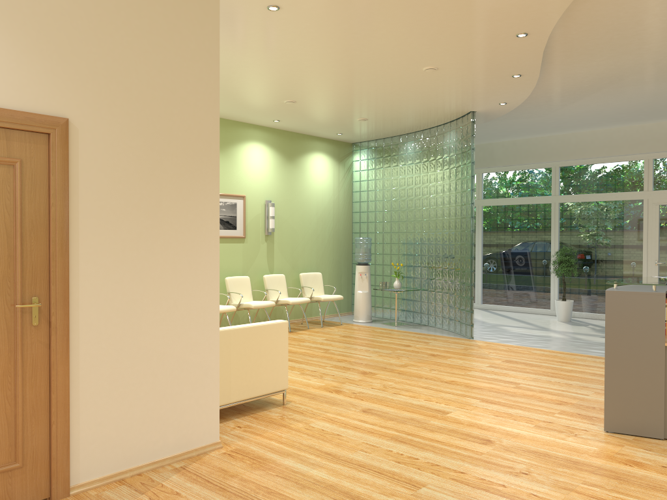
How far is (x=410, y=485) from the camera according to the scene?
11.2 ft

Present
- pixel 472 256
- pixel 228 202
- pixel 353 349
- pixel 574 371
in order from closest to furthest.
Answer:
1. pixel 574 371
2. pixel 353 349
3. pixel 472 256
4. pixel 228 202

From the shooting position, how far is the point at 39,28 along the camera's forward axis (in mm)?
3110

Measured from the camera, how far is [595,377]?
6.12m

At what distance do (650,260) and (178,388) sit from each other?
917 centimetres

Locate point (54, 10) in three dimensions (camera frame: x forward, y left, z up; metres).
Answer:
(3.17, 1.53, 1.32)

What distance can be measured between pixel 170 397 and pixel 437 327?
647 centimetres

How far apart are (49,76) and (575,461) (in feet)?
13.0

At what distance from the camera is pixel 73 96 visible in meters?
3.25

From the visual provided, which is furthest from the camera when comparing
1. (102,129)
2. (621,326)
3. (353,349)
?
(353,349)

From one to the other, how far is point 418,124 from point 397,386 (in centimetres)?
509

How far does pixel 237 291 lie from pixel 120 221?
5.59 m

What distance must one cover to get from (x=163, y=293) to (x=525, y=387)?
3761mm

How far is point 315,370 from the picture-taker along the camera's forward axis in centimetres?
642

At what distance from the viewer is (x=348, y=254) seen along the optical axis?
11.2 m

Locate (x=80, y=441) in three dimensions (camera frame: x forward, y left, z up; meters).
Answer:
(3.30, 1.45, -1.10)

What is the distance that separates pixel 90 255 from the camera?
10.9 feet

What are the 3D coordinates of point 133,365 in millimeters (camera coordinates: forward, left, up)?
(3540, 1224, -709)

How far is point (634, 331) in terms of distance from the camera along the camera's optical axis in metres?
4.28

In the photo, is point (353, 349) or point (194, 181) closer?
point (194, 181)

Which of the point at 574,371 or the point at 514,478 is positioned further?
the point at 574,371

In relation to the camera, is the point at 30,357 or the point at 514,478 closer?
the point at 30,357

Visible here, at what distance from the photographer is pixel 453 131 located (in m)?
9.10
